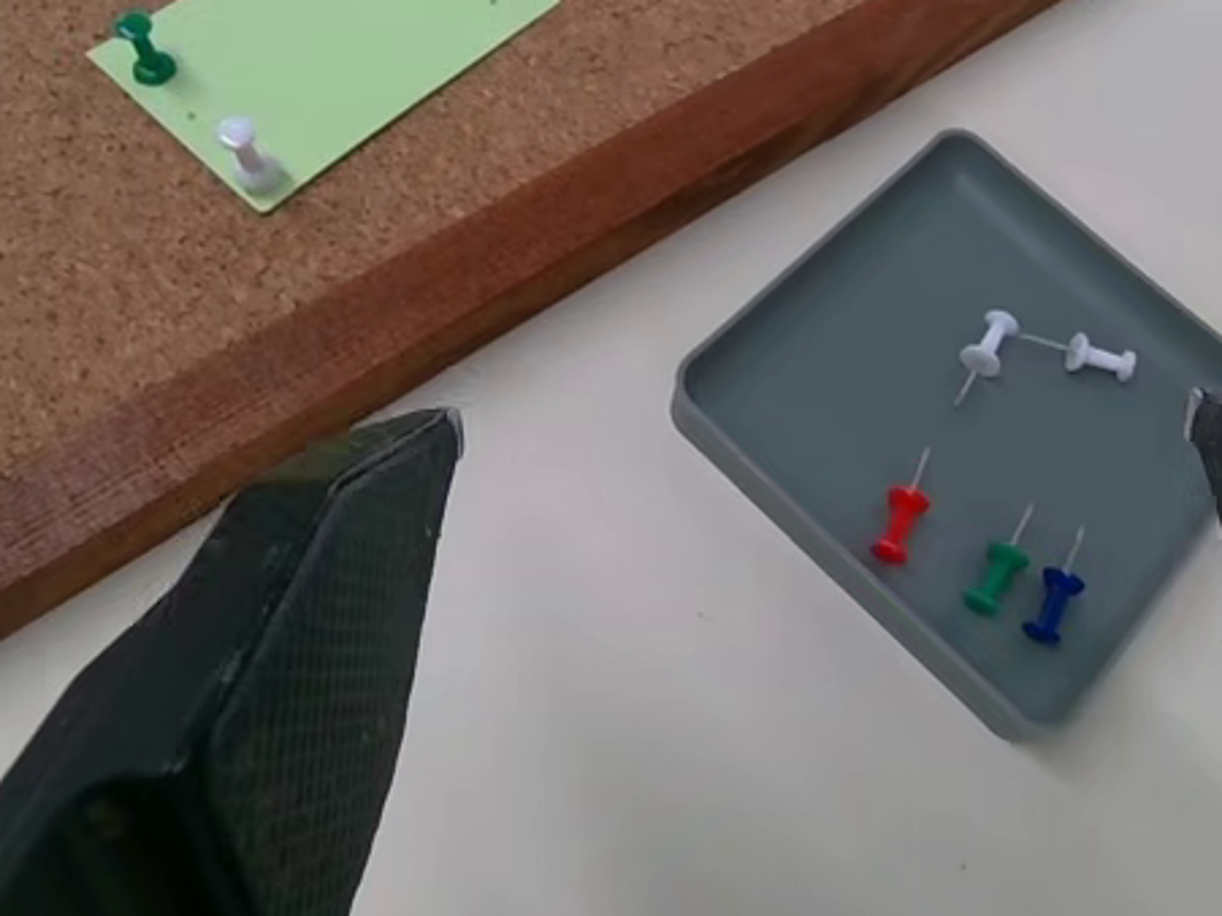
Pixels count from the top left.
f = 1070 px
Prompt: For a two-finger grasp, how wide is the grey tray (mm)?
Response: Looks like 91 mm.

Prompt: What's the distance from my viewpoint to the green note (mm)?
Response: Roughly 213 mm from the viewpoint.

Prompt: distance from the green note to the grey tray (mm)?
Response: Close to 157 mm.

